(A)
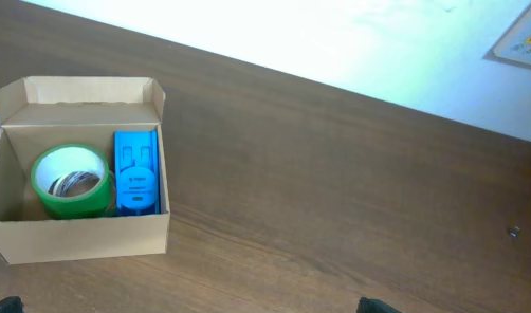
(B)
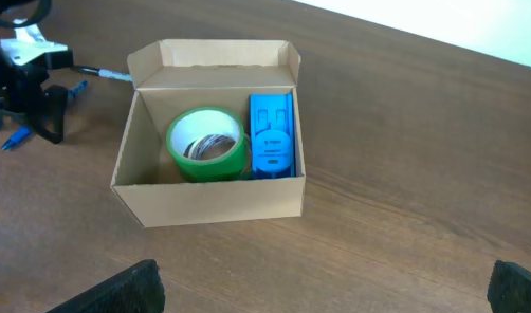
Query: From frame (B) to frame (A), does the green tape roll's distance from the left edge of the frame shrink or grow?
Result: shrink
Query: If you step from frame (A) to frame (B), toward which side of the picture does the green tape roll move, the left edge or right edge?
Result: right edge
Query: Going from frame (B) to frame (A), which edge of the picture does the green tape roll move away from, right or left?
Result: right
